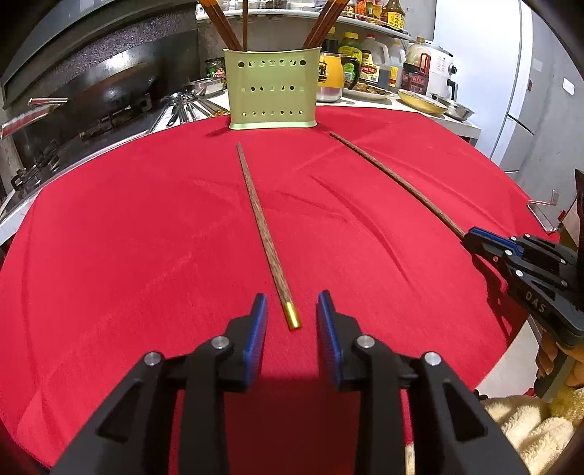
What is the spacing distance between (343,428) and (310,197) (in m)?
0.179

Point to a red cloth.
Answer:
(146, 256)

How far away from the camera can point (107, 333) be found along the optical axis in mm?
108

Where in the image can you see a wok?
[110,91]

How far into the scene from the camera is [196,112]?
41.6cm

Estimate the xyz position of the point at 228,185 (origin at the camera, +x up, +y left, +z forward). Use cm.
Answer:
(5.9, 6.2, 21.0)

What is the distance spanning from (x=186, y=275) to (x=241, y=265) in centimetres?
4.0

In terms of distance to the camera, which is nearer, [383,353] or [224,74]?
[383,353]

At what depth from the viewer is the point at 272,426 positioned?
3.40 inches

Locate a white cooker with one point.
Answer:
(434, 69)

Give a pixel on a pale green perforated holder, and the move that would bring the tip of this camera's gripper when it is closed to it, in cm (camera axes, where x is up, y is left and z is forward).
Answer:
[272,90], offset (26.2, 2.7, 13.9)

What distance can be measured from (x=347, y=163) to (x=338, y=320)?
8.11 inches

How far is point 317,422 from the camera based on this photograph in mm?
88

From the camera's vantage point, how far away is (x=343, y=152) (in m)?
0.263

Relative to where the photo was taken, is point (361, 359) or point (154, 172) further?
point (154, 172)

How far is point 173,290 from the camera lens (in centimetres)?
13.5

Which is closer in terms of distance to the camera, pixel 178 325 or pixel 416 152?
pixel 178 325

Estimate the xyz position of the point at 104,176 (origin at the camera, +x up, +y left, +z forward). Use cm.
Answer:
(10.5, 28.2, 23.9)

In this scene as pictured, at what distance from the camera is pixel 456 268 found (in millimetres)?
151

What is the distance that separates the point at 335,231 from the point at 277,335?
9.2 cm

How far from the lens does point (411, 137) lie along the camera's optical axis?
0.329 metres
